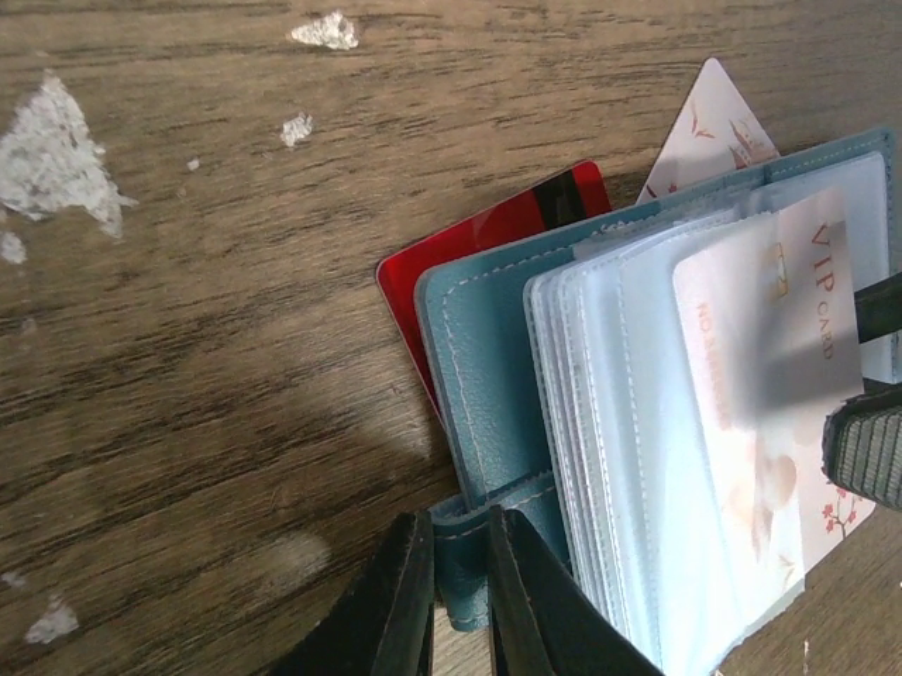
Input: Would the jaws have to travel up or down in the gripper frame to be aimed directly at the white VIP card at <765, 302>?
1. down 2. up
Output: 2
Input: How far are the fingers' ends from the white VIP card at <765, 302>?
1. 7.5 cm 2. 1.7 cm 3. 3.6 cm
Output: 1
